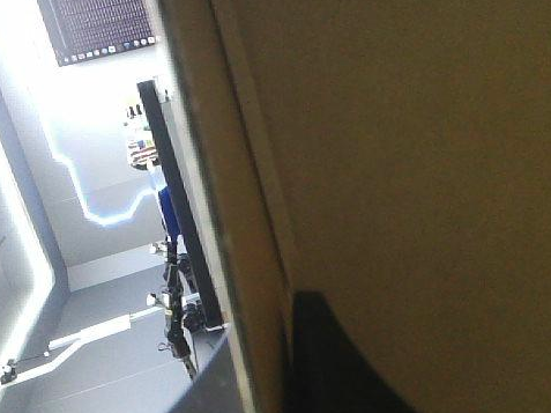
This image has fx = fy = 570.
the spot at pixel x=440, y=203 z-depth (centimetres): 13.6
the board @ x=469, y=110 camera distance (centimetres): 13.2
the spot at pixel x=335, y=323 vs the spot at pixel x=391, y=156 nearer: spot at pixel x=335, y=323
